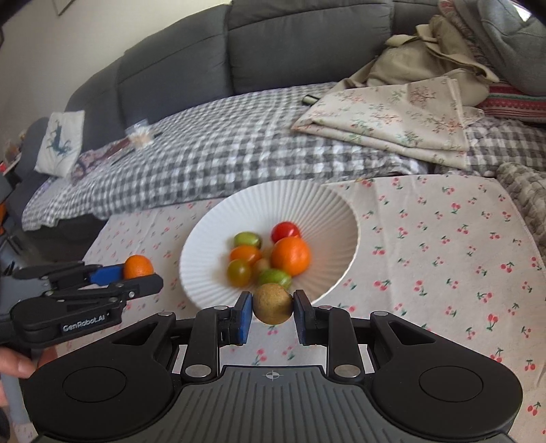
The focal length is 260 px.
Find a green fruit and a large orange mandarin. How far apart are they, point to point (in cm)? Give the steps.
Green fruit: at (270, 276), depth ≈ 24.2 cm
Large orange mandarin: at (290, 256), depth ≈ 25.2 cm
Difference in the image plane ≈ 2.8 cm
Depth difference = 25.2 − 24.2 = 1.0 cm
Straight-line distance = √(difference in the image plane² + depth difference²) = √(2.8² + 1.0²) = 3.0 cm
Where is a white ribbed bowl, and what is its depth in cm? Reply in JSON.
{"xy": [325, 219], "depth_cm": 30.3}
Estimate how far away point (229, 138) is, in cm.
47.1
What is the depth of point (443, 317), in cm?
19.8
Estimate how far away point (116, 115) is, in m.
0.955
